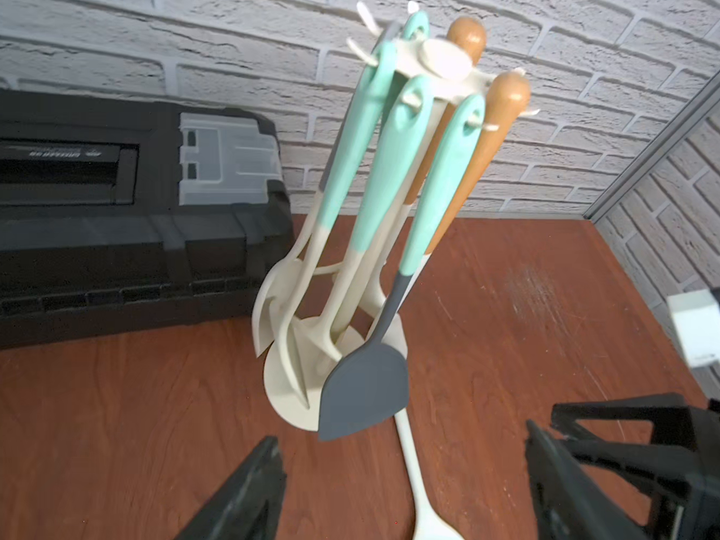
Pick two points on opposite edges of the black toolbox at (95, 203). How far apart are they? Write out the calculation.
Real size ≈ 23.9 cm
Endpoints: (95, 98), (95, 334)
Apparent size = 334 - 98 = 236 px
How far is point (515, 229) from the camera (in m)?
0.769
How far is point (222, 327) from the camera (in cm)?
46.9
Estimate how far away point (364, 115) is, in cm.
17.8
